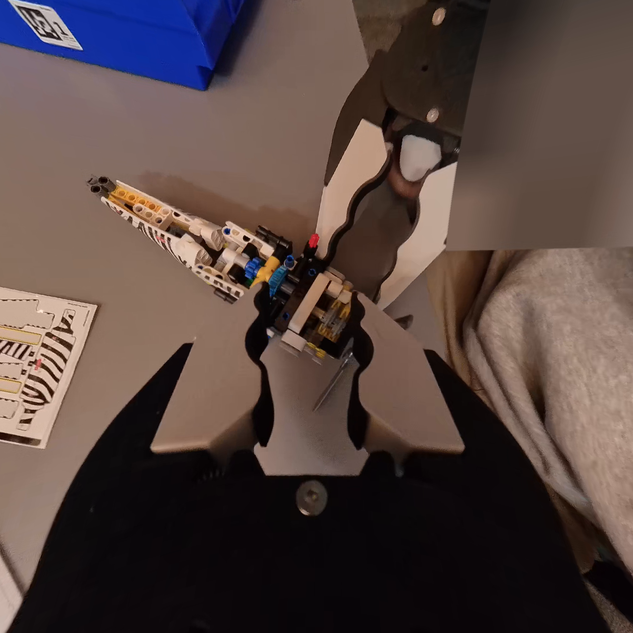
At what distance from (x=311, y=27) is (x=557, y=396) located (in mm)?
428

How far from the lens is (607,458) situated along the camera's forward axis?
0.178 meters

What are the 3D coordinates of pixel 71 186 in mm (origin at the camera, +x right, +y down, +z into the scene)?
(-214, -113, 232)

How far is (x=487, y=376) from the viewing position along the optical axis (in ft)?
0.835

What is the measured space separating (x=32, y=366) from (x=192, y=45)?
0.930 ft

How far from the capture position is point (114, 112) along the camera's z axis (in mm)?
252

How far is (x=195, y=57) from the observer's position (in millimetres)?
228

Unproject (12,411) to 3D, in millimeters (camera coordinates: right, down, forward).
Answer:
(-216, 68, 189)

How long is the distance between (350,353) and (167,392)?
5.77 inches

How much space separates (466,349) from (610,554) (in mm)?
259

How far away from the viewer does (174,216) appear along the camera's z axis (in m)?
0.182

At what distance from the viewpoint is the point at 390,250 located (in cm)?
23.5

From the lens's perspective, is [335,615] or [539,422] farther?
[539,422]

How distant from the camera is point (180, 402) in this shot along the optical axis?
7.3cm

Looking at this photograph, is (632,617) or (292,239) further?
(632,617)

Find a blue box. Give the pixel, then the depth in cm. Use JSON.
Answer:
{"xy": [136, 37], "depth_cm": 22.5}

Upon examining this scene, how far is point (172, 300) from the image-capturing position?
0.214 metres

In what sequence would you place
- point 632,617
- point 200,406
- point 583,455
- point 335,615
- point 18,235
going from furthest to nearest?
1. point 632,617
2. point 18,235
3. point 583,455
4. point 200,406
5. point 335,615
